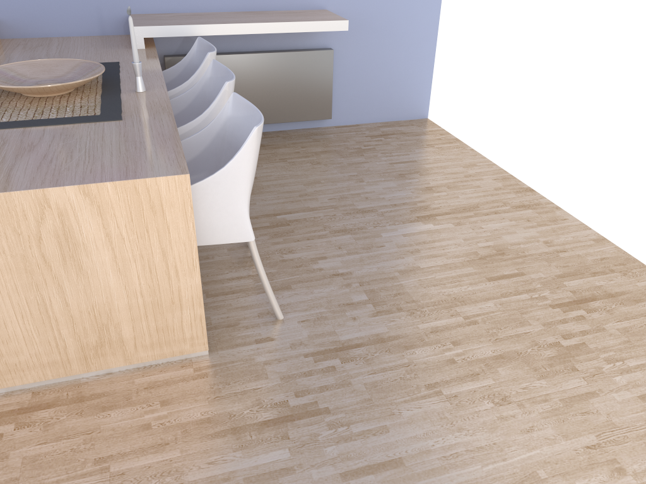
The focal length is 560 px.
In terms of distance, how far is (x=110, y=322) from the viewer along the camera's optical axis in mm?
1864

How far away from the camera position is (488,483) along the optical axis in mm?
1609

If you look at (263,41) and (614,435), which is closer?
(614,435)

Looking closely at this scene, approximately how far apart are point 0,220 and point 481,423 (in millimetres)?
1581

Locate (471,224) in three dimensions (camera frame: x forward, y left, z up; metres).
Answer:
(2.98, -0.79, 0.10)

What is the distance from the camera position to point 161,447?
1694 mm

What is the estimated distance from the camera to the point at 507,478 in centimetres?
162

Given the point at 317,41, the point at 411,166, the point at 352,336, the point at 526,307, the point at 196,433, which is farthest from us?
the point at 317,41

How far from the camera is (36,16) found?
3.37 m

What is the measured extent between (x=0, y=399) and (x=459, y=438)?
58.9 inches

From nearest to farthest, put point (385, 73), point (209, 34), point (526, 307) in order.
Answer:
point (526, 307), point (209, 34), point (385, 73)

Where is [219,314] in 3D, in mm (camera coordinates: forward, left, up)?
(2259, 419, -294)

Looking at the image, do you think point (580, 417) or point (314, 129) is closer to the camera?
point (580, 417)

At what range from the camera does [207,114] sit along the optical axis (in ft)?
7.81

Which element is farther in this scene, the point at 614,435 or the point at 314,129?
the point at 314,129

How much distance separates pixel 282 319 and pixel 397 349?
470 mm

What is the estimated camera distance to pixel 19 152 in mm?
1816

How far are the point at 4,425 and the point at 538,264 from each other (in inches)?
88.6

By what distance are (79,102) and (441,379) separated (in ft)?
5.89

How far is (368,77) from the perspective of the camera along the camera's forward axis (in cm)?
420

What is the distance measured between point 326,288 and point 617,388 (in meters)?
1.16

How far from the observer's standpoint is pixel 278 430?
5.77 ft

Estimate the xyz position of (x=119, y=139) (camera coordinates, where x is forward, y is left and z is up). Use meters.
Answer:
(1.93, 0.70, 0.35)
